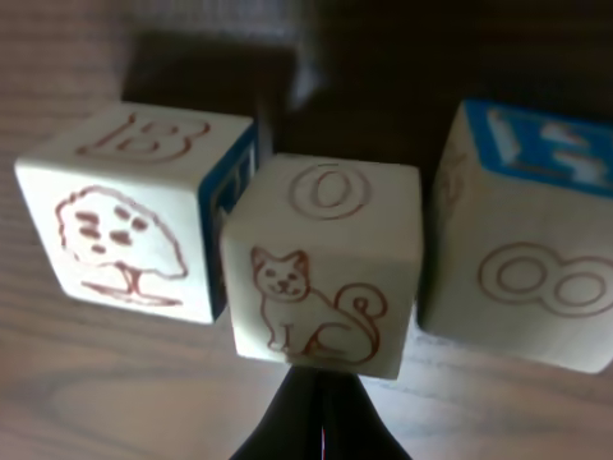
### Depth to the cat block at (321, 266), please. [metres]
0.061

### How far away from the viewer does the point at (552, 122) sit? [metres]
0.068

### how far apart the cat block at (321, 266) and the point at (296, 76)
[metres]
0.037

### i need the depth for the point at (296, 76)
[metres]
0.076

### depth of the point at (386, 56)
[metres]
0.071

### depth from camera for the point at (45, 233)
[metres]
0.070

